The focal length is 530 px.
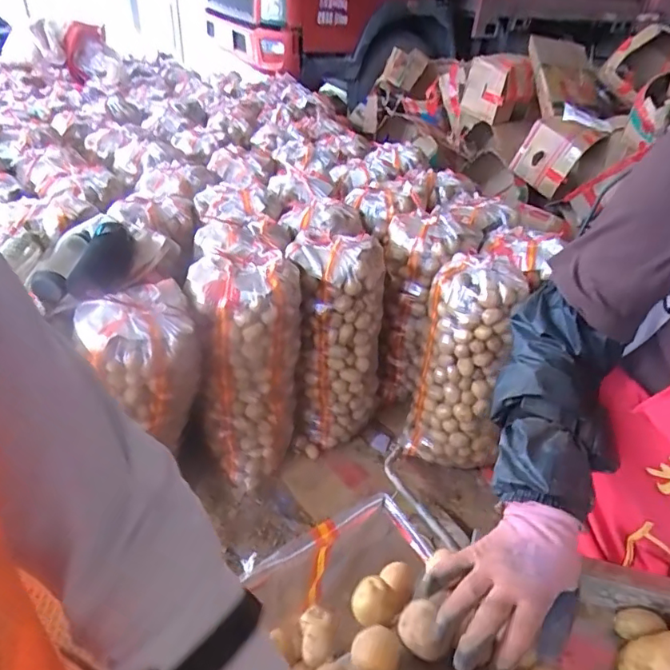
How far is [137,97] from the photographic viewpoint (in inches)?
90.14

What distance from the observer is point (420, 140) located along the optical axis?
2.539m

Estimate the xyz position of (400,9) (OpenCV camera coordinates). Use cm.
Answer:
(26.0, -129.8, 211.9)

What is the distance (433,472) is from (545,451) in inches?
44.73

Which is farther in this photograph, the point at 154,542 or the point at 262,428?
the point at 262,428

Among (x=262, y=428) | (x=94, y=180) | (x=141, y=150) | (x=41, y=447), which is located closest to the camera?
(x=41, y=447)

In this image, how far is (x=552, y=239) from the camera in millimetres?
1586

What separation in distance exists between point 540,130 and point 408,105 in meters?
0.589

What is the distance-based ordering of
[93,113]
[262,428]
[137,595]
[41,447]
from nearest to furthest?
1. [41,447]
2. [137,595]
3. [262,428]
4. [93,113]

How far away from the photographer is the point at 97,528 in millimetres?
282

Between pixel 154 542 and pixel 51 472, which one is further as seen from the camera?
pixel 154 542

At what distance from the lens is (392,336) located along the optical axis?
170.0 centimetres

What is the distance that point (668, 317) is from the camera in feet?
1.814

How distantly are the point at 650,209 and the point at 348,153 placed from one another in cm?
158.1

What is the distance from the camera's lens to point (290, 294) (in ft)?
4.165

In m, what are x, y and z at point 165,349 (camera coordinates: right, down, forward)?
(-0.369, 0.032, 1.158)

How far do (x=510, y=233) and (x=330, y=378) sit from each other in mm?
705

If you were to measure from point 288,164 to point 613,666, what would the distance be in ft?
5.398

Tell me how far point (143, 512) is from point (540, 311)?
462 mm

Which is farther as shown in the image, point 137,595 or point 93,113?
point 93,113

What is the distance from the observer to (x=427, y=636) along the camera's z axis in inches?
18.88

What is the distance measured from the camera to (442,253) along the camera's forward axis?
4.988 feet

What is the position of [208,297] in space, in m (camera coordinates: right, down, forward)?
(-0.292, -0.086, 1.224)
